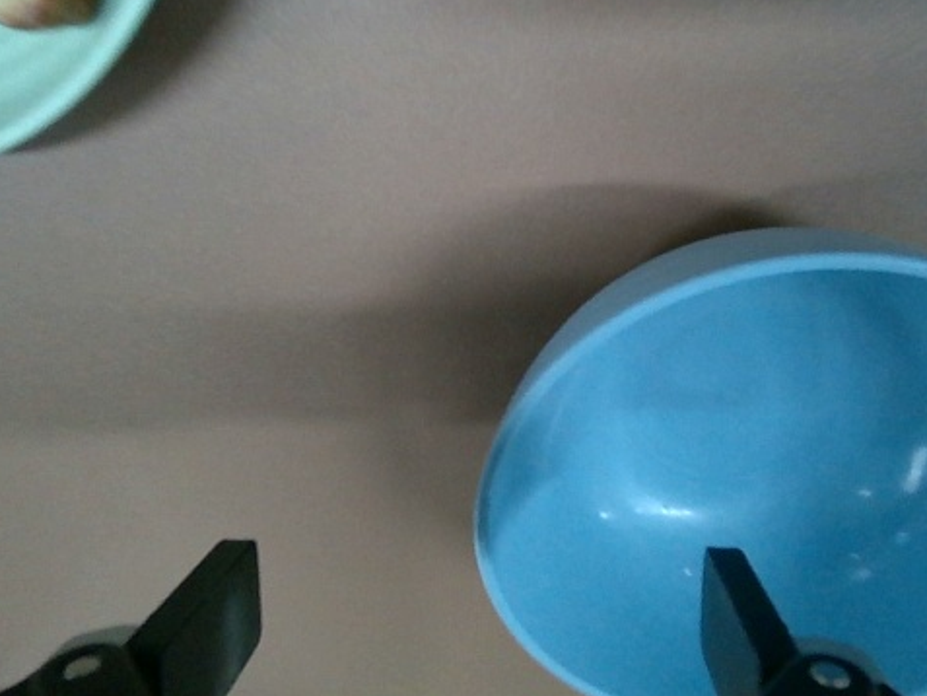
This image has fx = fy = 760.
The blue bowl near x=815, y=490: how do the jaws need to move on all three axes to get there? (Unit: centimeters) Just the number. Count right and up and forward as positive. (9.1, 0.5, 4.8)
